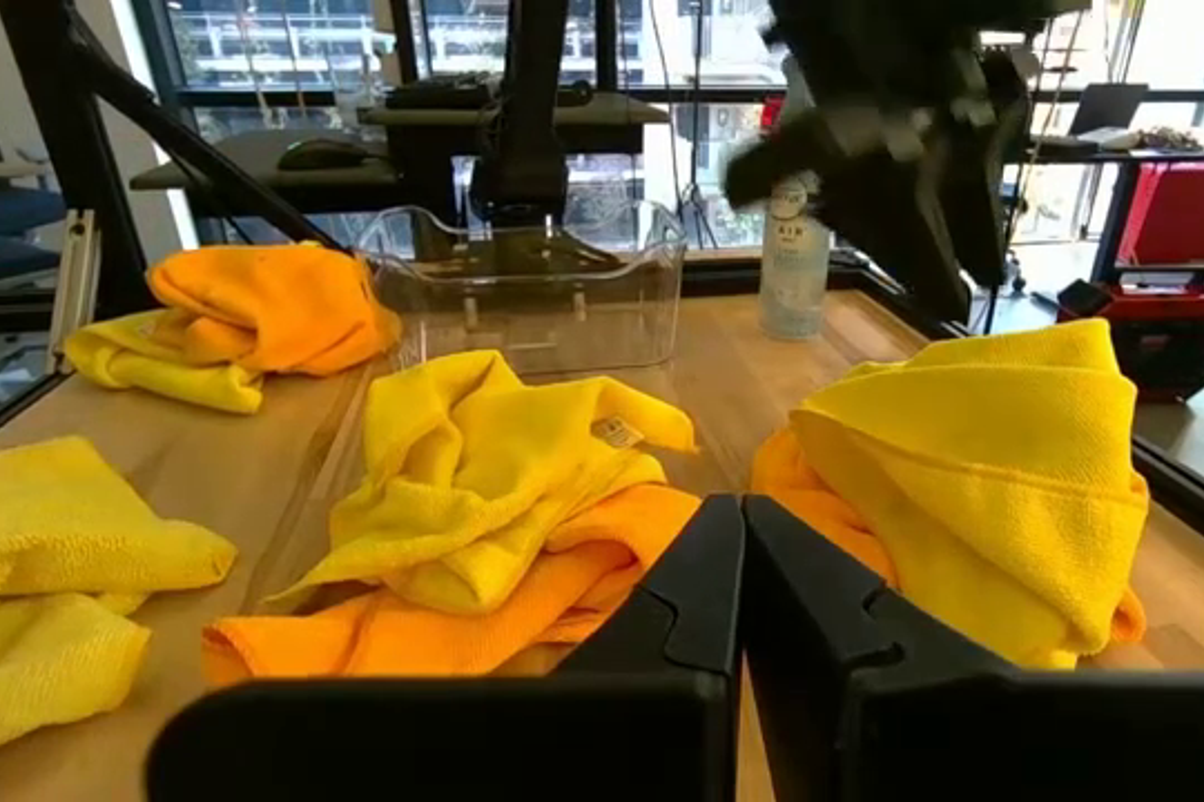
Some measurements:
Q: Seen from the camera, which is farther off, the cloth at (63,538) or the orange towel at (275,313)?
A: The orange towel.
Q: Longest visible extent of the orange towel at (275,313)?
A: 15.9 cm.
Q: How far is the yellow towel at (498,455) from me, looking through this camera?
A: 35.8 cm.
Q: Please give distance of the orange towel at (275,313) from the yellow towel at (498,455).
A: 30.8 cm.
